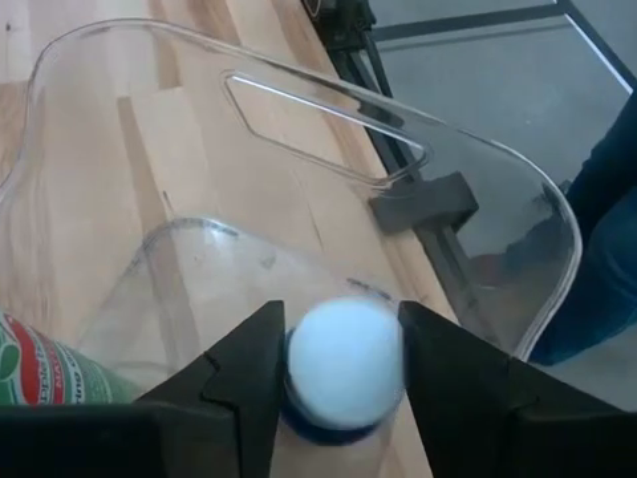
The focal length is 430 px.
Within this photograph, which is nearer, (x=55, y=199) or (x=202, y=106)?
(x=55, y=199)

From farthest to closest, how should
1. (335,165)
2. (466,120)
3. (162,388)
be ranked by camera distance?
(466,120) → (335,165) → (162,388)

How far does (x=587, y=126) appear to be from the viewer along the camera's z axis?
4.744ft

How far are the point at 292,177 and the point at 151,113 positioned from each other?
0.312 ft

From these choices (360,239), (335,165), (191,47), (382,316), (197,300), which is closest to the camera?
(382,316)

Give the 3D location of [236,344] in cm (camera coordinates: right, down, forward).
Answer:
(-1.5, 1.9, 7.7)

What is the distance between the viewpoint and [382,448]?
0.190 meters

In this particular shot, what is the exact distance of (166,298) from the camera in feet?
0.685

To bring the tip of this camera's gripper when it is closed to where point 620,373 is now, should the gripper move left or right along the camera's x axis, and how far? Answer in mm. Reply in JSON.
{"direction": "right", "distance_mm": 749}

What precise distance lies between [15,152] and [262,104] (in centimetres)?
14.3

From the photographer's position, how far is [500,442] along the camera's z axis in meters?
0.063

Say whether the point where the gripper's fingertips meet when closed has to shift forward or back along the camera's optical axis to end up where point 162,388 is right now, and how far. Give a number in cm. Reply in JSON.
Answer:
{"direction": "back", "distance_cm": 4.8}

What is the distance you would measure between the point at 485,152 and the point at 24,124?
0.889 ft

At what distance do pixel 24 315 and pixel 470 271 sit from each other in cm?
22.3

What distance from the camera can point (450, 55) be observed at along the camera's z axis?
1.522m

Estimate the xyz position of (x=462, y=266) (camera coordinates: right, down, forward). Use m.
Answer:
(0.078, 0.015, 0.233)

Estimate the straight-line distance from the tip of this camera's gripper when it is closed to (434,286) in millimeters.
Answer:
130

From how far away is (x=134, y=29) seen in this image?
0.288 m

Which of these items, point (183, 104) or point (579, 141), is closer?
point (183, 104)

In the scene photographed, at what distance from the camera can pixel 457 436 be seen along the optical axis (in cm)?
7.6

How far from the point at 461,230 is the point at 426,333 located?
0.168 meters

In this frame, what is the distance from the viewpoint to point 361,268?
22.8cm

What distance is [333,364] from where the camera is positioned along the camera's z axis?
90 mm

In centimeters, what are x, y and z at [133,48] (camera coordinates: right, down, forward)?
(-12.2, -12.5, 28.1)

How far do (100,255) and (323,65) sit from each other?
0.612 feet

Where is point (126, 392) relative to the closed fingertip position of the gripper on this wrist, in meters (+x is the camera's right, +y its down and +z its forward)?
(-0.091, 0.046, 0.073)

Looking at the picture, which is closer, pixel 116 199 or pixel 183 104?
pixel 116 199
